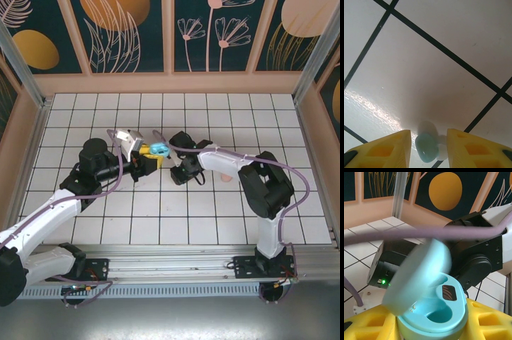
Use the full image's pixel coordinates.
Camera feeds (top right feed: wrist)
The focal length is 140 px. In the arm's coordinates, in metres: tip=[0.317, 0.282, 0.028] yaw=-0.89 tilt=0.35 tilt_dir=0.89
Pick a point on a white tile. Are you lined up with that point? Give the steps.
White tile: at (418, 70)
Spot straight below the gripper: (430, 126)
Offset right in the image ≈ -0.007 m
Offset up in the image ≈ 0.044 m
Image right, in the arm's axes = (cos(yaw), sin(yaw)) = (cos(-0.89), sin(-0.89)) = (0.629, -0.777)
Image up, in the arm's axes = (-sin(yaw), cos(yaw)) = (0.777, 0.629)
Move = offset right × image right + offset up × image up = -0.007 × (0.629, -0.777) + 0.044 × (0.777, 0.629) = (0.030, 0.033) m
Goal = tip + move = (0.317, 0.282) + (0.030, 0.033) = (0.347, 0.315) m
Length of the move = √(0.030² + 0.033²) = 0.045 m
Lined up (within 0.02 m)? 0.045 ≥ 0.02, so no
